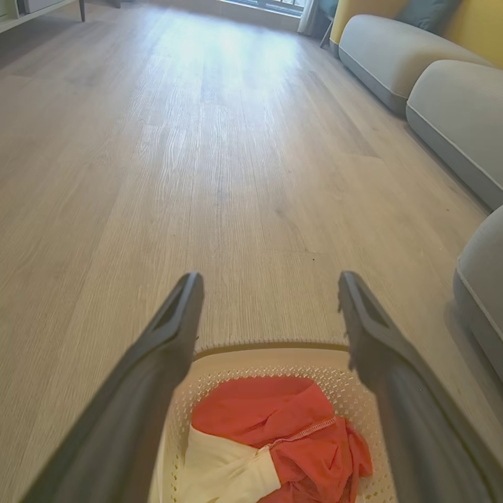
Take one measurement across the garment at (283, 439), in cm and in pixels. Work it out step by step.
Real size ~ 23.2 cm
Edge pixels: (195, 439), (363, 439)
Size in pixels = 363 - 195 = 168 px
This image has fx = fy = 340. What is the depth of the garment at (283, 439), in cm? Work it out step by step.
Depth = focal length * real size / size in pixels = 340 * 23.2 / 168 = 47.0 cm
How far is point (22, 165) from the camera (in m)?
0.893
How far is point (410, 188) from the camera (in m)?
1.224
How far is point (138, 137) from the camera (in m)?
1.125
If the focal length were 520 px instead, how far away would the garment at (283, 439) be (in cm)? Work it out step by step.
Depth = focal length * real size / size in pixels = 520 * 23.2 / 168 = 71.8 cm
